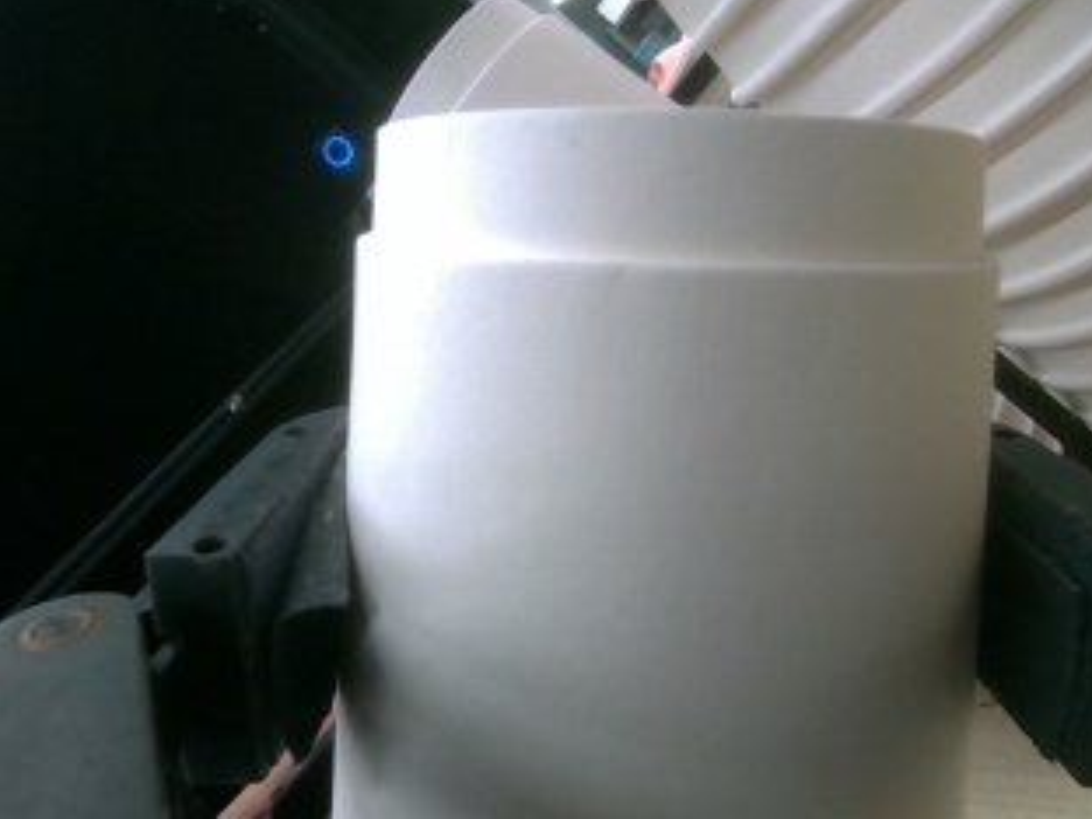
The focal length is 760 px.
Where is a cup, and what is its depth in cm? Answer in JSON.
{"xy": [666, 488], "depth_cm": 6.0}
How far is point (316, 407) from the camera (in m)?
1.313
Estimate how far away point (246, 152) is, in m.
1.383
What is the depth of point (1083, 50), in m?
0.117
